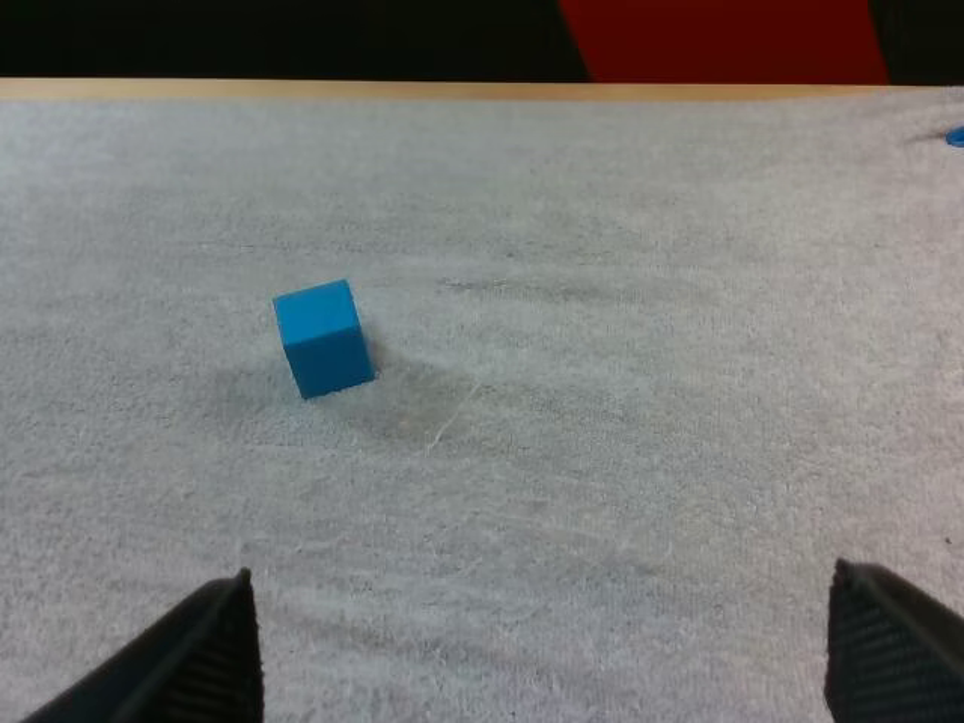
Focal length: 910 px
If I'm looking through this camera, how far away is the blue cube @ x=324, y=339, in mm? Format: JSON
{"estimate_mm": 461}
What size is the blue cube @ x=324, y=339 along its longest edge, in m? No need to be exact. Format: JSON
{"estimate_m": 0.06}
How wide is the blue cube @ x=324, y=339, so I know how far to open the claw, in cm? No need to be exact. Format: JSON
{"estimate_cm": 4}
